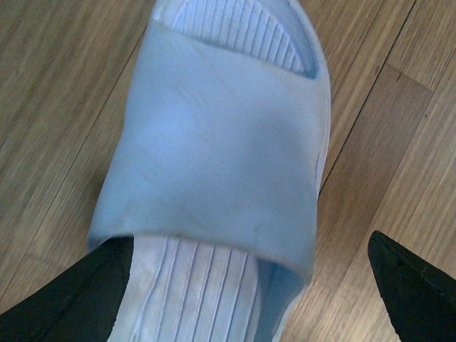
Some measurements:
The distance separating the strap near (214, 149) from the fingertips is 1.3 in.
